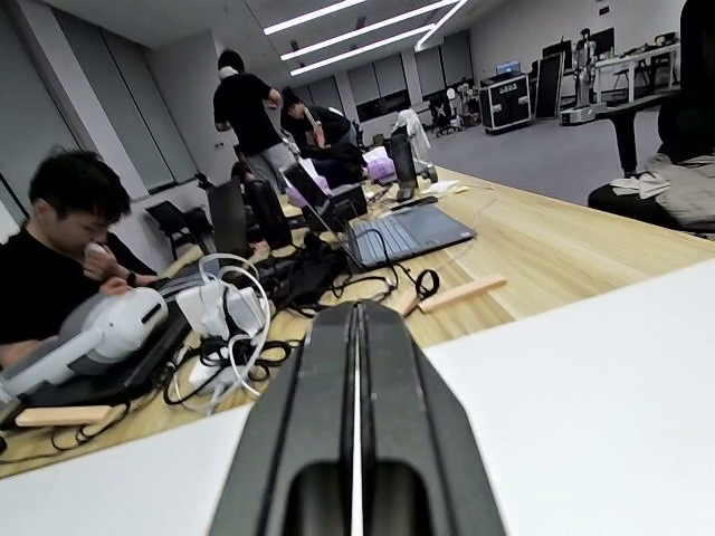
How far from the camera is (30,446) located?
1.580ft

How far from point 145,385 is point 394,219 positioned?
672 millimetres

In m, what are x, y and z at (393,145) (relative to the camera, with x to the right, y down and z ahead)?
(0.128, -0.496, 1.185)

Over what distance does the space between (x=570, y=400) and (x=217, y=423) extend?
37.0 cm

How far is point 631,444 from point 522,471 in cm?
8.0

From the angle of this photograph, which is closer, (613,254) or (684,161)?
(613,254)

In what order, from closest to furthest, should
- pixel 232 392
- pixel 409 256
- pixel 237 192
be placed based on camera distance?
pixel 232 392, pixel 409 256, pixel 237 192

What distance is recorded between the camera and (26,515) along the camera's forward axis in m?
0.35

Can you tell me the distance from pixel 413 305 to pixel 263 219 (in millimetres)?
678

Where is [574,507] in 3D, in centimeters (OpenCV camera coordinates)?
(14.2, 14.4, 22.1)

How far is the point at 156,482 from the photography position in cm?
34.4

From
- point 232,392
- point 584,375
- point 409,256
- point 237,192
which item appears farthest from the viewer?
point 237,192

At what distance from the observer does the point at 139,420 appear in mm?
465

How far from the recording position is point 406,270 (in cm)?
61.0

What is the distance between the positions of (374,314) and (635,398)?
30.1 cm

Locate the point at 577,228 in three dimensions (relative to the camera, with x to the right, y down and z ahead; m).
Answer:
(0.381, -0.103, 0.589)

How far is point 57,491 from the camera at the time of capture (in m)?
0.37

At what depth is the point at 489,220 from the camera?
2.440ft

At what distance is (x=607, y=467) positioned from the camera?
0.776ft

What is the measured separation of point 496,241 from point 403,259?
17.8cm

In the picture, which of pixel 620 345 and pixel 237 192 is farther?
pixel 237 192

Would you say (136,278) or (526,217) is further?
(136,278)

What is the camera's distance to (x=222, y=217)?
927 millimetres
